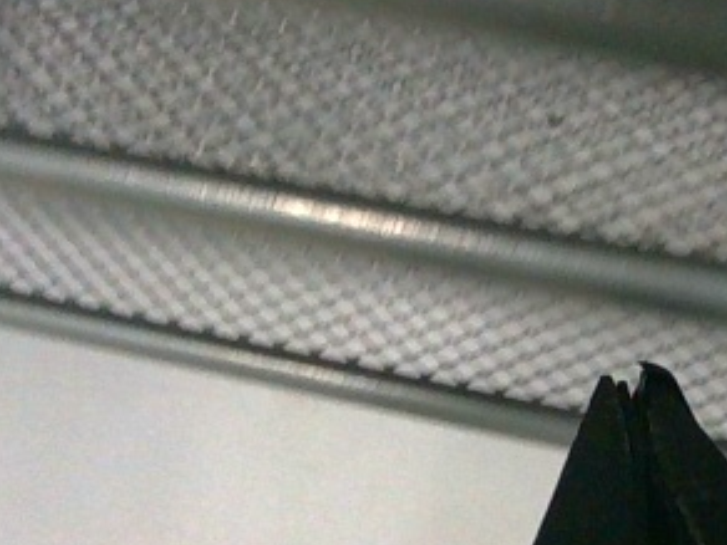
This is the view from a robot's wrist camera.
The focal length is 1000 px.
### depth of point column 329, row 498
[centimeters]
Around 20.3 centimeters

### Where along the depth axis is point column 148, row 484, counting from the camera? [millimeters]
Around 211 millimeters

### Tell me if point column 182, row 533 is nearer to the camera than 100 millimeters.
No

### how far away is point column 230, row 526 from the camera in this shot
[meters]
Around 0.207 meters

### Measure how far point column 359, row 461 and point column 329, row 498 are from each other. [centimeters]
Around 0.9 centimeters

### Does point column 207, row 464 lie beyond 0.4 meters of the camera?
No

